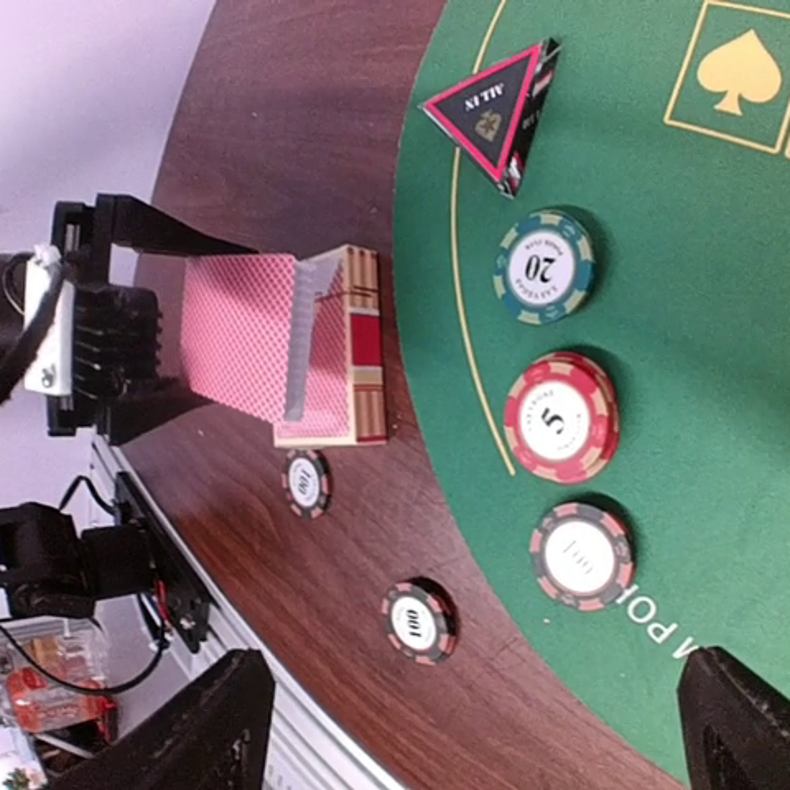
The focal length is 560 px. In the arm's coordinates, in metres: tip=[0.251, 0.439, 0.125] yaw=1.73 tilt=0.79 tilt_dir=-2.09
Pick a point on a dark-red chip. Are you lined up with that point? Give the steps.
Dark-red chip: at (583, 555)
Going straight down, the gripper lands at: (668, 560)
Error right in the image ~ -0.029 m
Error up in the image ~ 0.001 m
Image right, in the arm's axes = (cos(yaw), sin(yaw)) = (cos(1.73), sin(1.73)) = (-0.159, 0.987)
Image up, in the arm's axes = (-sin(yaw), cos(yaw)) = (-0.987, -0.159)
Move = error right * image right + error up * image up = -0.029 * (-0.159, 0.987) + 0.001 * (-0.987, -0.159) = (0.004, -0.029) m
New position = tip + move = (0.251, 0.439) + (0.004, -0.029) = (0.255, 0.410) m
Distance to move = sqrt(0.004**2 + (-0.029)**2) = 0.029 m
Lined up (within 0.02 m)? 0.029 >= 0.02, so no
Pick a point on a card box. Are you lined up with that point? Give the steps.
Card box: at (348, 348)
Going straight down, the gripper lands at: (668, 560)
Error right in the image ~ -0.134 m
Error up in the image ~ 0.082 m
Image right, in the arm's axes = (cos(yaw), sin(yaw)) = (cos(1.73), sin(1.73)) = (-0.159, 0.987)
Image up, in the arm's axes = (-sin(yaw), cos(yaw)) = (-0.987, -0.159)
Move = error right * image right + error up * image up = -0.134 * (-0.159, 0.987) + 0.082 * (-0.987, -0.159) = (-0.060, -0.145) m
New position = tip + move = (0.251, 0.439) + (-0.060, -0.145) = (0.191, 0.294) m
Distance to move = sqrt((-0.060)**2 + (-0.145)**2) = 0.157 m
Lined up (within 0.02 m)? 0.157 >= 0.02, so no
